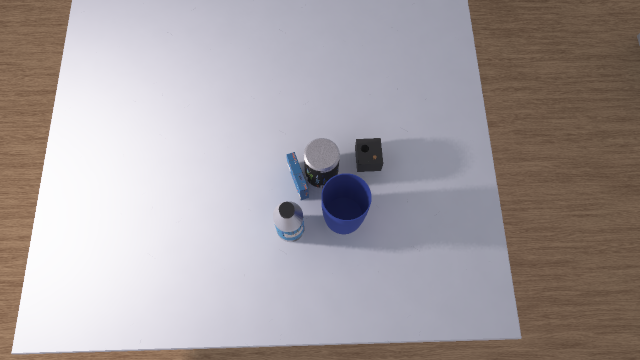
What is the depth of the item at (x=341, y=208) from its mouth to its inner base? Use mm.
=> 125
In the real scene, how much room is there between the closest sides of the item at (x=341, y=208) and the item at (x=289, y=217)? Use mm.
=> 40
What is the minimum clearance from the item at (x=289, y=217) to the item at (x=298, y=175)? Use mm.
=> 37
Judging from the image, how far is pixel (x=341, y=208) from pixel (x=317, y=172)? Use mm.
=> 115
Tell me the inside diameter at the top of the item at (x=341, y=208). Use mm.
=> 94
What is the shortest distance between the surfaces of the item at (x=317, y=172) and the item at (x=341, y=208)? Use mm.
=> 25
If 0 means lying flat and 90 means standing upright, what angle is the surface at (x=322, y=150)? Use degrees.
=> 0
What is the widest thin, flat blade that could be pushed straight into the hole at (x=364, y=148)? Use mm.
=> 18
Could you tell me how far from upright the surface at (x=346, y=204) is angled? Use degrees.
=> 89
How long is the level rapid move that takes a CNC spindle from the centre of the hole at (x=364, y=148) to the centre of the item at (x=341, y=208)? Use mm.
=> 148
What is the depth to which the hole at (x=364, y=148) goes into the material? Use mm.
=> 29
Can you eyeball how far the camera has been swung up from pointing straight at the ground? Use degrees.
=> 20
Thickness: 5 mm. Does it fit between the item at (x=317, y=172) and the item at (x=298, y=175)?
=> yes
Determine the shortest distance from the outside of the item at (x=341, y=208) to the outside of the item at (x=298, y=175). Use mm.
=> 39
